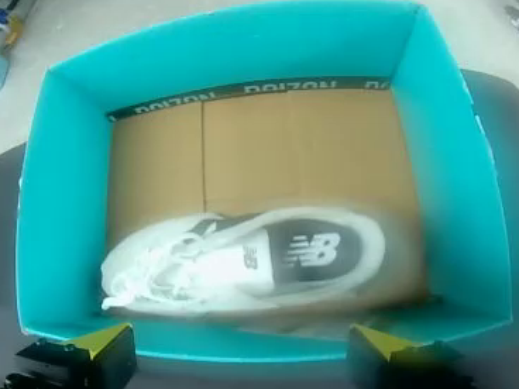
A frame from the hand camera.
[INFO] the shoe @ (199, 264) measured width: 8 cm
[INFO] measured depth of the shoe @ (199, 264): 24 cm
[INFO] lens-to-teal shoebox distance: 26 cm
